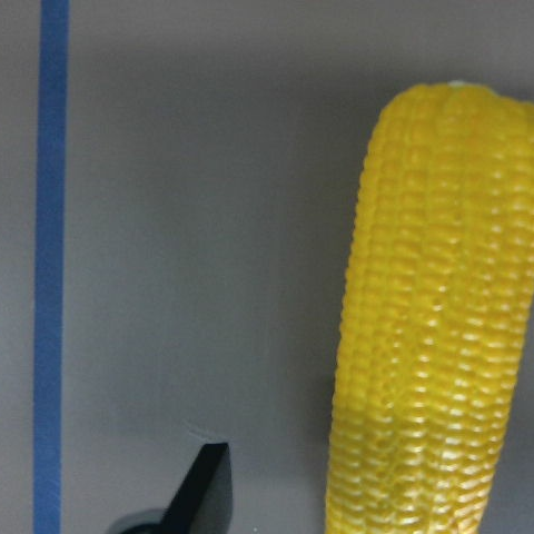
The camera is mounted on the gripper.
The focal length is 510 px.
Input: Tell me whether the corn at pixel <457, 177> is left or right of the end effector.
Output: right
